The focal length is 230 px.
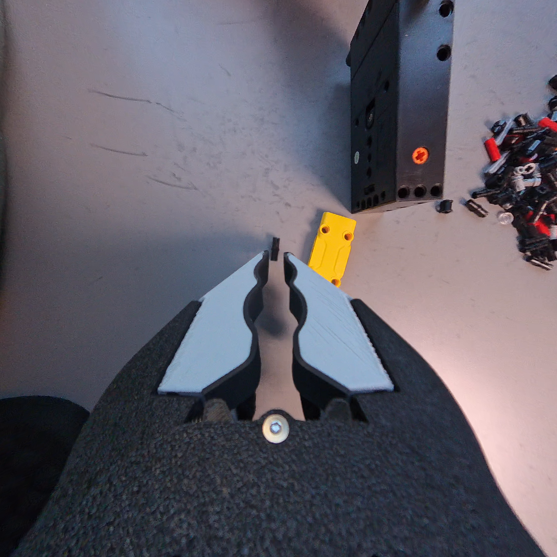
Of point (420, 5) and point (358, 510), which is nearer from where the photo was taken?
point (358, 510)

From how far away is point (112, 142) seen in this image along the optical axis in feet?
0.52

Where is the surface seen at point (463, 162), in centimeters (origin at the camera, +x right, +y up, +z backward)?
(13.4, 8.4, -17.0)

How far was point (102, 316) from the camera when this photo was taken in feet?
0.51

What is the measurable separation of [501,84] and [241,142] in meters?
0.20

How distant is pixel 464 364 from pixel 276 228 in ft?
0.54

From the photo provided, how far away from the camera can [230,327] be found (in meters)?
0.08

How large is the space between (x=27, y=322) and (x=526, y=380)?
343mm

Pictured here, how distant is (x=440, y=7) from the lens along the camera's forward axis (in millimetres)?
99

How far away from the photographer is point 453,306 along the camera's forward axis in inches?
6.54

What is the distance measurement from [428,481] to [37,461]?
0.20 metres

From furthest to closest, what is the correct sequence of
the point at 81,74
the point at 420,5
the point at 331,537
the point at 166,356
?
the point at 81,74 → the point at 420,5 → the point at 166,356 → the point at 331,537

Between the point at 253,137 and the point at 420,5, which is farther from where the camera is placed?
the point at 253,137

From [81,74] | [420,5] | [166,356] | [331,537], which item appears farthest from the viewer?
[81,74]

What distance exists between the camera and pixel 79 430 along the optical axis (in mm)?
142

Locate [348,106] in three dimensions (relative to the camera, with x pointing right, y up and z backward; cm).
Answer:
(5.0, 12.3, -16.7)

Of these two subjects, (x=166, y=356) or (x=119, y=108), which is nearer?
(x=166, y=356)

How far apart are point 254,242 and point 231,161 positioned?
5.9cm

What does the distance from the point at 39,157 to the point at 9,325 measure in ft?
0.37

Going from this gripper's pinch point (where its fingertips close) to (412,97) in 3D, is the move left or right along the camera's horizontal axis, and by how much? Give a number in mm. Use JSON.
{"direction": "right", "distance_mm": 59}

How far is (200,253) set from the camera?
0.524 ft

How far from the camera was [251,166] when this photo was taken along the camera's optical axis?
16.3cm

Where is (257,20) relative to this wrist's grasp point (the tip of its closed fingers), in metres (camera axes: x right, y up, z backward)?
(-0.015, 0.169, -0.013)

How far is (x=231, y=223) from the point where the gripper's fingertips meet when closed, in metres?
0.04

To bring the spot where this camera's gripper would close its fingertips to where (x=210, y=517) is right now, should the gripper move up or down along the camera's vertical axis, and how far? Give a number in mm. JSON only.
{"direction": "down", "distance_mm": 55}

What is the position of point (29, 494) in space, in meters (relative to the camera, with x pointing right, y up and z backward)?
(-0.140, -0.121, -0.131)

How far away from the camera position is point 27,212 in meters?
0.15
